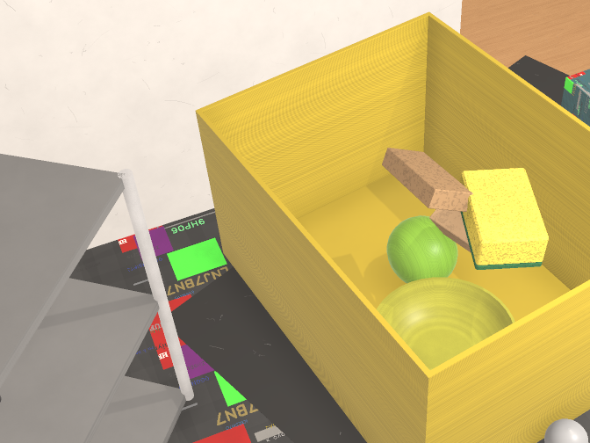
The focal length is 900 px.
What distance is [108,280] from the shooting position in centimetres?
107.1

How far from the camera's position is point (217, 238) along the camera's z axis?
1106 millimetres

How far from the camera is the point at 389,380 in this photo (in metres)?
0.758

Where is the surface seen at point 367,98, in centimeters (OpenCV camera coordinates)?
(8.5, -14.3, 105.1)

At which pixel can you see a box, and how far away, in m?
(427, 179), 0.877 m

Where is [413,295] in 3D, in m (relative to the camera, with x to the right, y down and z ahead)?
(0.129, 0.081, 0.979)

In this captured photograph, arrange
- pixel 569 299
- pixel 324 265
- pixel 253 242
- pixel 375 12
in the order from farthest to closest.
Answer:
pixel 375 12, pixel 253 242, pixel 324 265, pixel 569 299

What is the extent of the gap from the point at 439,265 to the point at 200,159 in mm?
507

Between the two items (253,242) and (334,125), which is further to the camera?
(334,125)

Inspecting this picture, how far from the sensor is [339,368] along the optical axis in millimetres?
870

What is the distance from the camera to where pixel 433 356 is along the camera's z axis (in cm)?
95.1

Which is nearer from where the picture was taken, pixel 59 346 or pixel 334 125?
pixel 59 346

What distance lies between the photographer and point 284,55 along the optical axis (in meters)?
1.289

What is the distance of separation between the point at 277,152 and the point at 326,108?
7.5cm

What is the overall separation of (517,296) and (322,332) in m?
0.260

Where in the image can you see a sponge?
(503, 220)

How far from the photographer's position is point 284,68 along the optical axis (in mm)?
1304

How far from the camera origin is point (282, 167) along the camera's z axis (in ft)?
3.428

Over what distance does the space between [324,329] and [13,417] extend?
0.293 m
